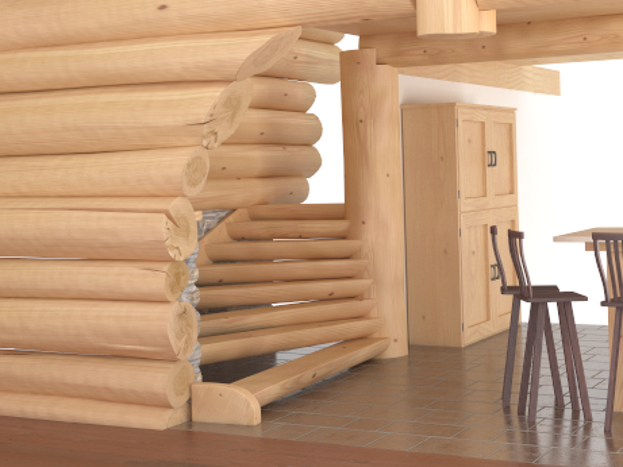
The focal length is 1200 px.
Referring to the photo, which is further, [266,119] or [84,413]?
[266,119]

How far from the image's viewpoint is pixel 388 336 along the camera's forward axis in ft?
37.1

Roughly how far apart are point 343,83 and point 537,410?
3.97m

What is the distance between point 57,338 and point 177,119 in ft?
6.21

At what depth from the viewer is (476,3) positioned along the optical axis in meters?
7.31

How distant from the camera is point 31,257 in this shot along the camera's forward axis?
358 inches

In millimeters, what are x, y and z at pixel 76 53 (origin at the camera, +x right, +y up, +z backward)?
(-1722, 1321, -8702)

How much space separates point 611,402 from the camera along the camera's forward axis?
26.3ft

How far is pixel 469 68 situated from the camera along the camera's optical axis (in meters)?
13.7

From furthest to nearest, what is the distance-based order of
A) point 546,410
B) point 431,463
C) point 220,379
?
point 220,379 > point 546,410 > point 431,463

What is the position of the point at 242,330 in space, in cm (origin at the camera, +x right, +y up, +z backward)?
(-59, -82, -1026)

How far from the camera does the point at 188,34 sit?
8.32 metres

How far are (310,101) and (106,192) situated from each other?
448 centimetres

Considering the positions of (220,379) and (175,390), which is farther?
(220,379)

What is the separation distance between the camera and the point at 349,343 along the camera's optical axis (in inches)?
431

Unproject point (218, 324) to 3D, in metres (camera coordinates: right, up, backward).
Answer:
(-0.78, -0.76, -10.01)

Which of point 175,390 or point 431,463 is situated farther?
point 175,390

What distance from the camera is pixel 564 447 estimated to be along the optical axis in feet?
25.0

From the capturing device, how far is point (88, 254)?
875 cm

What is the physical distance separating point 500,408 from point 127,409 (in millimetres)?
2709

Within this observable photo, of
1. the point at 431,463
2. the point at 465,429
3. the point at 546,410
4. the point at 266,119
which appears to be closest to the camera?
the point at 431,463

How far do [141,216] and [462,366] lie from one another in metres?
3.67

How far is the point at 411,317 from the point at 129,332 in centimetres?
424
